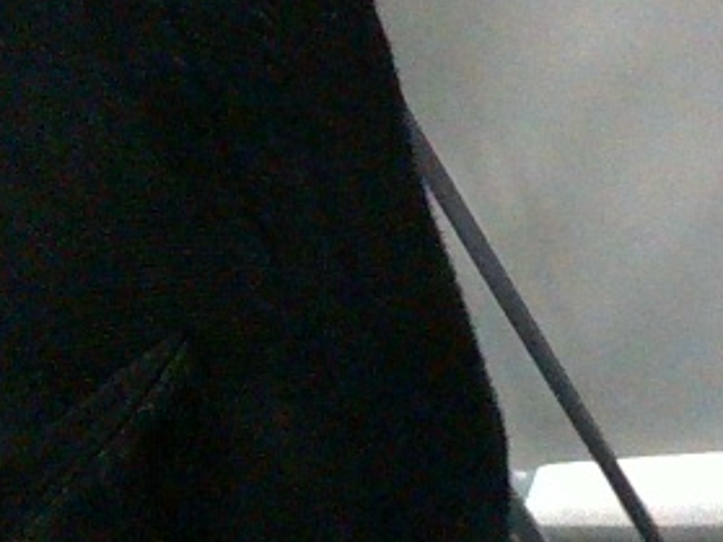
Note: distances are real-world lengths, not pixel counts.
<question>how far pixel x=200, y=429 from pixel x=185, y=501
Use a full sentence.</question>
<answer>Pixel x=185, y=501 lies at a distance from pixel x=200, y=429 of about 0.7 centimetres.</answer>
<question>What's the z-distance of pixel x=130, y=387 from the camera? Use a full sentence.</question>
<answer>The distance between the lens and pixel x=130, y=387 is 9.3 centimetres.</answer>
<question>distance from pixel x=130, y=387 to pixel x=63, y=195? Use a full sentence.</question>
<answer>Pixel x=130, y=387 and pixel x=63, y=195 are 2.1 centimetres apart.</answer>
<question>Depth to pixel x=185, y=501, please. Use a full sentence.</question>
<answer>In camera coordinates, pixel x=185, y=501 has a depth of 9.9 centimetres.</answer>
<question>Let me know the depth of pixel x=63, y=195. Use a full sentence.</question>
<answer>Pixel x=63, y=195 has a depth from the camera of 10.3 centimetres.</answer>
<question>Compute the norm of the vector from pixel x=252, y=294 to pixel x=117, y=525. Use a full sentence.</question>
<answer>Measured in 3D, the distance from pixel x=252, y=294 to pixel x=117, y=525 is 2.2 centimetres.</answer>
